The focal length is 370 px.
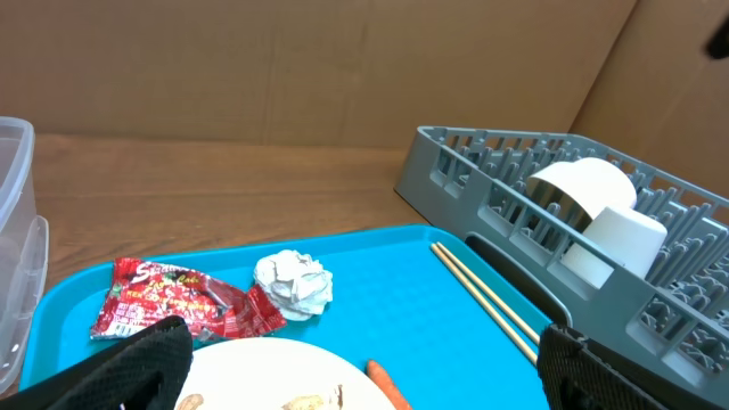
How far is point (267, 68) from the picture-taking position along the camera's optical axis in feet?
1.855

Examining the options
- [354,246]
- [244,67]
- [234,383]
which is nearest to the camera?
[234,383]

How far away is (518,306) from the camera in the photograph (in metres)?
0.393

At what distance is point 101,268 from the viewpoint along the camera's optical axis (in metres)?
0.291

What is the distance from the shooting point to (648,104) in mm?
827

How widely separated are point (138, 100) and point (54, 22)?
4.65 inches

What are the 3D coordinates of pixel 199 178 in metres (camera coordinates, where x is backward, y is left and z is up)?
(-0.482, 0.217, 0.036)

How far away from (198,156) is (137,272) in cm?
28.8

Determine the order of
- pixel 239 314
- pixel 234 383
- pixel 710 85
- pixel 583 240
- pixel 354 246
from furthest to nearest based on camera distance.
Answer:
1. pixel 710 85
2. pixel 354 246
3. pixel 583 240
4. pixel 239 314
5. pixel 234 383

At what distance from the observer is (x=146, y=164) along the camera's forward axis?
478 mm

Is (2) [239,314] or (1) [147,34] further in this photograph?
(1) [147,34]

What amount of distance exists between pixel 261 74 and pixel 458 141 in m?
0.330

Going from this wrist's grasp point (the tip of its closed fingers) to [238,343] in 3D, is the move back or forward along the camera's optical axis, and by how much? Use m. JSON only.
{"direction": "forward", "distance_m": 0.160}

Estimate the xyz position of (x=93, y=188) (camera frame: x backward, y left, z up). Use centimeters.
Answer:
(-41.0, 30.4, 2.0)

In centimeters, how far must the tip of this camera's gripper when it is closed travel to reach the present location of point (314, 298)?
22.3

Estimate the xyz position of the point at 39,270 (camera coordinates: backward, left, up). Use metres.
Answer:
(-0.290, 0.258, -0.051)

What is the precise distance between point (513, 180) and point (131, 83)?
2.075 ft

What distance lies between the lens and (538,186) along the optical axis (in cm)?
48.8

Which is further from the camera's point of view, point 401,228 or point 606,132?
point 606,132

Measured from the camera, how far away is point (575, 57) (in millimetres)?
839

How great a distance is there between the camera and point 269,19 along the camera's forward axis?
1.745 ft

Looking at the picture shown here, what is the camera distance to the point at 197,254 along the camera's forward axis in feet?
1.090

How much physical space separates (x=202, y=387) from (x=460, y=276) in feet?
0.926

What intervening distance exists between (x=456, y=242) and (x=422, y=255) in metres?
0.053

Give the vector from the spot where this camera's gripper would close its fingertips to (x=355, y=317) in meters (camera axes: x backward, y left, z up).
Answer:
(-0.239, 0.008, -0.066)

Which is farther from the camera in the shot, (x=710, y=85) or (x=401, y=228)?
(x=710, y=85)

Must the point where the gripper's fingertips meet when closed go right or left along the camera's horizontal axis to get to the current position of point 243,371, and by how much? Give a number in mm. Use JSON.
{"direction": "left", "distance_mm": 82}
